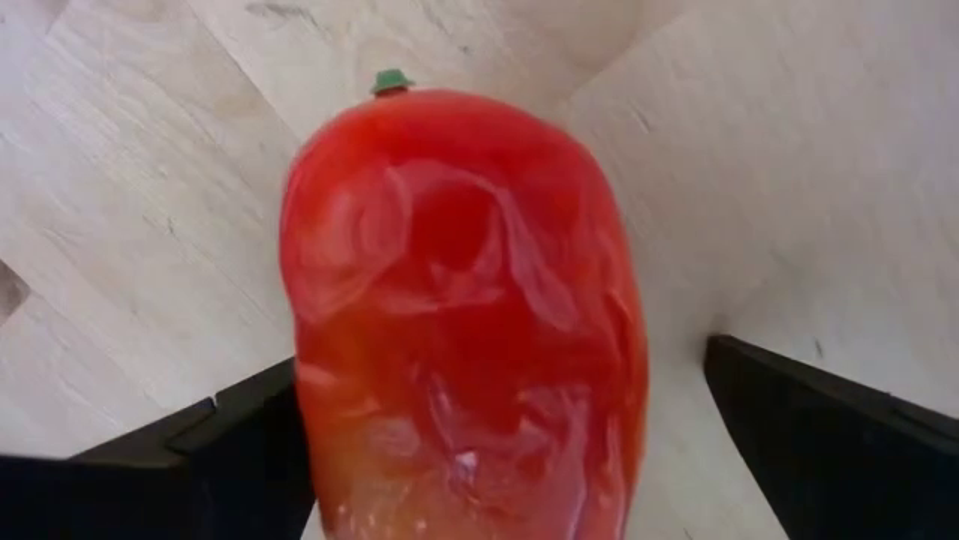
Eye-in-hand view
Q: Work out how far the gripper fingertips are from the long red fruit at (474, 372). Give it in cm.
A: 4.2 centimeters
